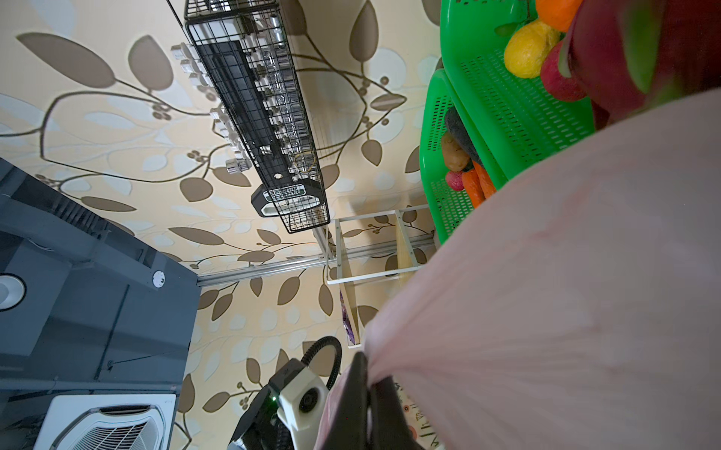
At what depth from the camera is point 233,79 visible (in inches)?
11.07

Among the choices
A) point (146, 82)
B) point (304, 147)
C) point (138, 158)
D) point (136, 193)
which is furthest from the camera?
point (136, 193)

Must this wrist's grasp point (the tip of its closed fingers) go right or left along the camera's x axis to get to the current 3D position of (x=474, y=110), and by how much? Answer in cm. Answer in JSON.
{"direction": "right", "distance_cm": 13.3}

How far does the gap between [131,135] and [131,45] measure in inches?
7.06

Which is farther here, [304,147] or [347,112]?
[347,112]

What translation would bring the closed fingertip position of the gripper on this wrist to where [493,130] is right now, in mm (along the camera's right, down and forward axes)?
(144, -146, 197)

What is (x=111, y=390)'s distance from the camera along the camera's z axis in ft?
5.61

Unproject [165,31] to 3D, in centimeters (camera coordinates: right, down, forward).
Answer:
(-30.2, -25.9, 37.2)

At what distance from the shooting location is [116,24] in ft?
1.17

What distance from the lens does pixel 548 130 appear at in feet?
0.89

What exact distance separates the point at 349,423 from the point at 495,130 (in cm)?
30.7

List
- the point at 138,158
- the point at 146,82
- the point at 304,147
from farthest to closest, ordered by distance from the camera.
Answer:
the point at 138,158, the point at 146,82, the point at 304,147

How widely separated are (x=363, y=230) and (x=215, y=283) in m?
0.63

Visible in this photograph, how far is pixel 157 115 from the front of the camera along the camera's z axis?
0.47m

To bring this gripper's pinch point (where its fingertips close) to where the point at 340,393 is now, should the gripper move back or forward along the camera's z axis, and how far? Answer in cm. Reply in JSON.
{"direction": "back", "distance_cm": 2.2}

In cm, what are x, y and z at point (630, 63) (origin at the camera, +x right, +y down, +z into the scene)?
(13.7, -7.7, 13.2)

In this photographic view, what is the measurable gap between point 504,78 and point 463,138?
0.366 feet

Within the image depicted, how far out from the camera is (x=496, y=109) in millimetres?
304

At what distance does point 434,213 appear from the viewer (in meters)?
0.56

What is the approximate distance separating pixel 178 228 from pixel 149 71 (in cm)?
46.3

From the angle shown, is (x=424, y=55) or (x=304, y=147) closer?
(x=304, y=147)

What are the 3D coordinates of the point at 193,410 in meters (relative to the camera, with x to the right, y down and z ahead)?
(-0.555, 0.562, 0.791)

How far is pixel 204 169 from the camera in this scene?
584mm

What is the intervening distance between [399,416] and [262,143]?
36.4cm

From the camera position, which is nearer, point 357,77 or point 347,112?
point 357,77

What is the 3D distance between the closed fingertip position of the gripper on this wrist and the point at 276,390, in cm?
16.7

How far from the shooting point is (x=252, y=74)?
0.934ft
